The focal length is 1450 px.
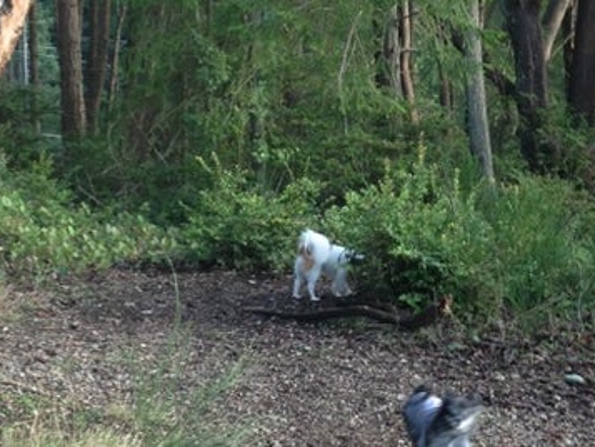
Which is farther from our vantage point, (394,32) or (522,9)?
(522,9)

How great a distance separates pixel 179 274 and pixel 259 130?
521 cm

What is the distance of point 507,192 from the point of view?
11.3 metres

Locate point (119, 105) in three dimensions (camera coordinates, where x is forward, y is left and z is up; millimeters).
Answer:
(21447, 2648, 1745)

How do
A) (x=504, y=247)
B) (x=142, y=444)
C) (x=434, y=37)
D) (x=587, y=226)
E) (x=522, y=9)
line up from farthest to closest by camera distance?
(x=522, y=9) > (x=434, y=37) > (x=587, y=226) > (x=504, y=247) > (x=142, y=444)

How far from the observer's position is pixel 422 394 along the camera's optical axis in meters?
5.72

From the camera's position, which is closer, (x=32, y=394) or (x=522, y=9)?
(x=32, y=394)

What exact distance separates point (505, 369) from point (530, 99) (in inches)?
451

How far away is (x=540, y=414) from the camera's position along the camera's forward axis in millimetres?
7667

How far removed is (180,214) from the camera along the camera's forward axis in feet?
54.2

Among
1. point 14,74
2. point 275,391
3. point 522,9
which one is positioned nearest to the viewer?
point 275,391

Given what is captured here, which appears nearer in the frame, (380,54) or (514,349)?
(514,349)

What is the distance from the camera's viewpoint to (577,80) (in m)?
20.2

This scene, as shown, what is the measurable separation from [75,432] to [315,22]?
365 inches

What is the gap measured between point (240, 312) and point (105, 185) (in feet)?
32.4

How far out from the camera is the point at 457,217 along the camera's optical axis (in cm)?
941

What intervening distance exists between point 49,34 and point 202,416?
33.4 metres

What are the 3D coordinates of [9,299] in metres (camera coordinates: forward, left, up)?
(9.82, 1.96, -0.52)

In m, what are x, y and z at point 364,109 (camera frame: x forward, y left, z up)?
(15.49, -0.71, 1.22)

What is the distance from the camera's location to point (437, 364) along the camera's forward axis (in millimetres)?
8442

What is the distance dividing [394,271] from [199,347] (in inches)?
53.4

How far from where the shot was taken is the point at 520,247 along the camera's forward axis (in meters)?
9.31

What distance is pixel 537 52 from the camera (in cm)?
1962
